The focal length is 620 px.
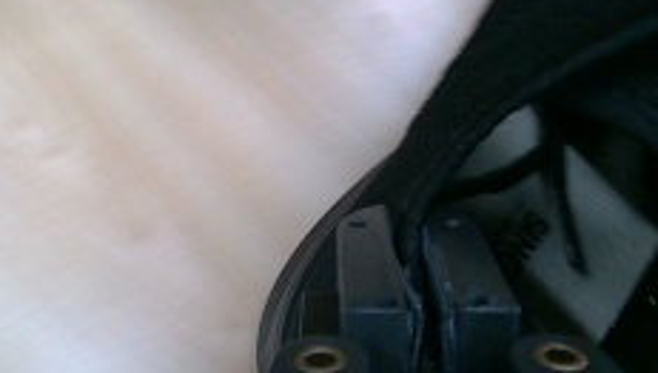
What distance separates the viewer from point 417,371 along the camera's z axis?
8.0 cm

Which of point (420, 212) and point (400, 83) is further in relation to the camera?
point (400, 83)

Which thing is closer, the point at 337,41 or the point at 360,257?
the point at 360,257

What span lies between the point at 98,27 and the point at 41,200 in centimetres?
5.7

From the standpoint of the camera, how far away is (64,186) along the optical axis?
0.188 metres

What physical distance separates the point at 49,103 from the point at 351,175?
9.5 cm

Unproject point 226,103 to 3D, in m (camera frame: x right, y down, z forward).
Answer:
(-0.032, -0.026, 0.197)

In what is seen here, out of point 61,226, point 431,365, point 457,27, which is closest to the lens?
point 431,365

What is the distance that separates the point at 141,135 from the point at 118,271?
1.66 inches

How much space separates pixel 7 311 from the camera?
7.05 inches

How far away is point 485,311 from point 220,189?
0.130 m

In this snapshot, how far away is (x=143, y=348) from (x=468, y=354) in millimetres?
132

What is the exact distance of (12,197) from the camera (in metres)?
0.185

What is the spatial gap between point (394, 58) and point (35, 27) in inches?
4.44

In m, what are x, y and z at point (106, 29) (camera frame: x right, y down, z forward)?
(-0.069, -0.049, 0.197)

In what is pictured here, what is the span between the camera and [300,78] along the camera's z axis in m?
0.201

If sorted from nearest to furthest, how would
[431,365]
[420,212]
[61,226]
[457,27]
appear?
[431,365], [420,212], [61,226], [457,27]

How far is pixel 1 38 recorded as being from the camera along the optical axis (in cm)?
19.3

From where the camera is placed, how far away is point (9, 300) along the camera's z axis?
180mm

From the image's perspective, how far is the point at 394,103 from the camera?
0.666 feet

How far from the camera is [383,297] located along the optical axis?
80mm

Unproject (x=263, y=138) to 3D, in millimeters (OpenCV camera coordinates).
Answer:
(-20, -15, 197)

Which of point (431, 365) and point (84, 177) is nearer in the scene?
point (431, 365)
